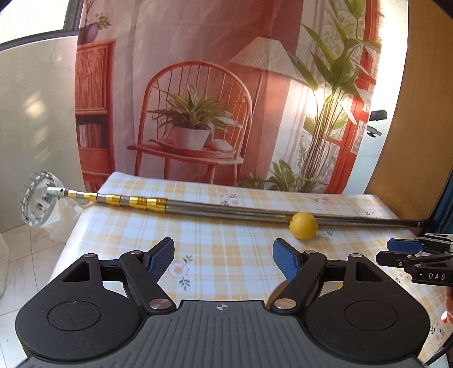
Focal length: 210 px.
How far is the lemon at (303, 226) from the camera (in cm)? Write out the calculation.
Actual span ≈ 5.5 cm
Edge pixels: (303, 212), (303, 240)
Span in pixels = 240 − 212 = 28 px
Distance from the camera = focal length × actual span ÷ span in pixels = 210 × 5.5 ÷ 28 = 41.2 cm
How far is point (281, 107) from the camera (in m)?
0.71
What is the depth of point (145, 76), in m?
0.64
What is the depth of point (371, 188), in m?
0.70
